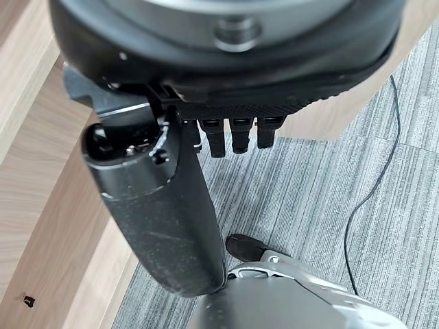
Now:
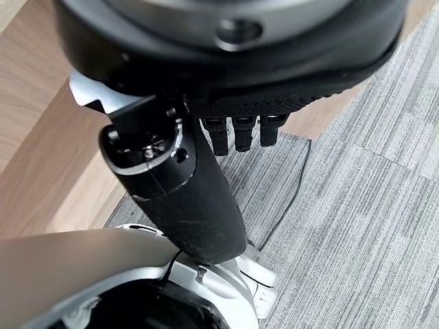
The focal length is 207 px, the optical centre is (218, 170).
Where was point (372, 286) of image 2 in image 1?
[427, 282]
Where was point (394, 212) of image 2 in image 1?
[434, 200]
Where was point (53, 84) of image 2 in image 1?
[72, 133]
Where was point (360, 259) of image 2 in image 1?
[408, 256]
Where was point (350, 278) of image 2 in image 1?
[402, 278]
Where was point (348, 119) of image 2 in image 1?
[365, 114]
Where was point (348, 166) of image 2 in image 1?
[375, 160]
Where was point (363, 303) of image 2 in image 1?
[421, 303]
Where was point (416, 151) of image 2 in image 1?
out of view
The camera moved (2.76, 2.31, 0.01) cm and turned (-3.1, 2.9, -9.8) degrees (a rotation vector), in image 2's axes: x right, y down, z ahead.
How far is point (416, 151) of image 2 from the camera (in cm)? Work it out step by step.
Same point in image 1: out of view, so can't triangulate
Depth by eye ≈ 51.8 cm
